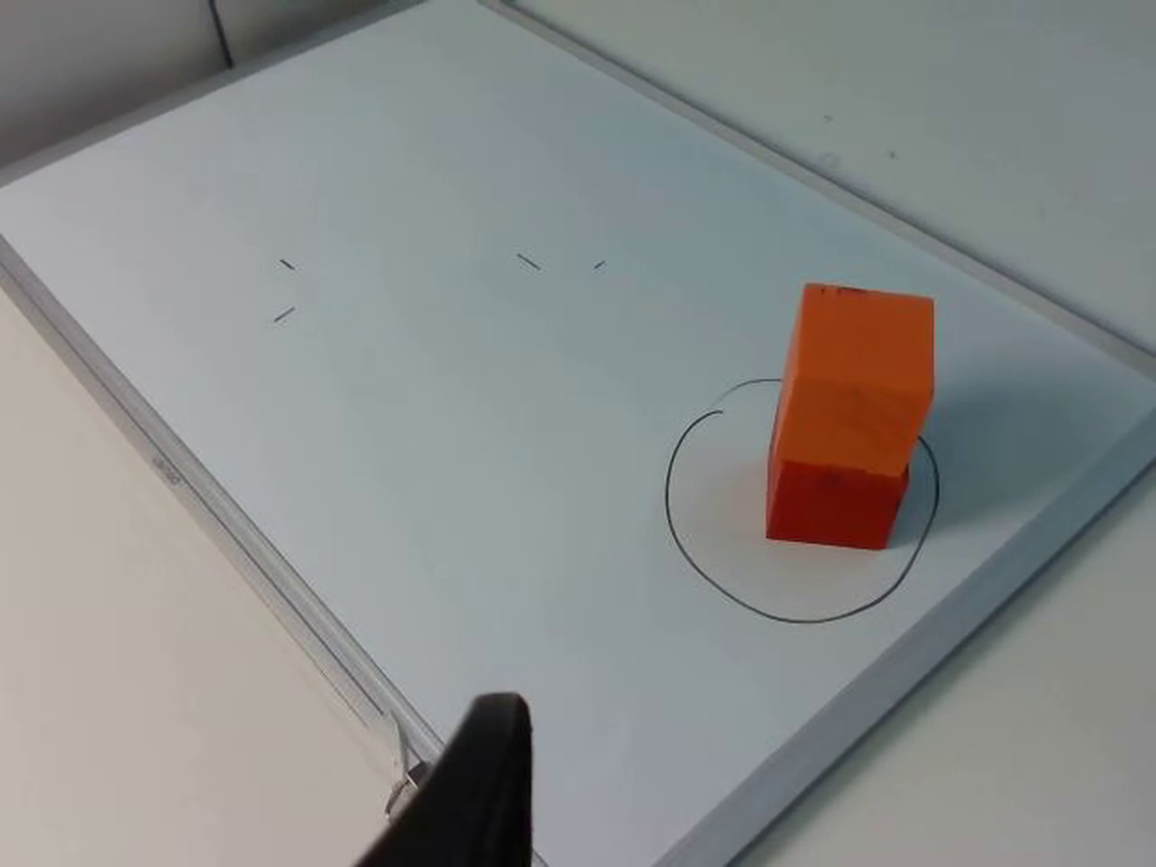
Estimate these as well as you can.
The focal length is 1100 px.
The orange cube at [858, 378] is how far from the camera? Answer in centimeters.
I'd say 40.4 centimeters.
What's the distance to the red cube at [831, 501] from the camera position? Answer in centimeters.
45.5 centimeters from the camera.
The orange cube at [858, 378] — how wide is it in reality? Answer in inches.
Roughly 2.0 inches.
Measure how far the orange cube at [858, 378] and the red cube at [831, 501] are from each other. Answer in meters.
Roughly 0.069 meters.
